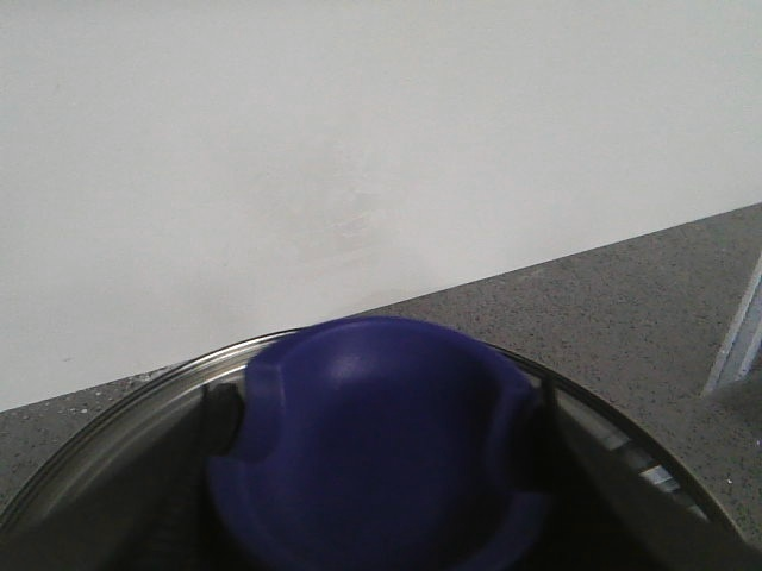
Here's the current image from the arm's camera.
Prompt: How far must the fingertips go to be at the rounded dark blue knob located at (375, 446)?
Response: 0.4 cm.

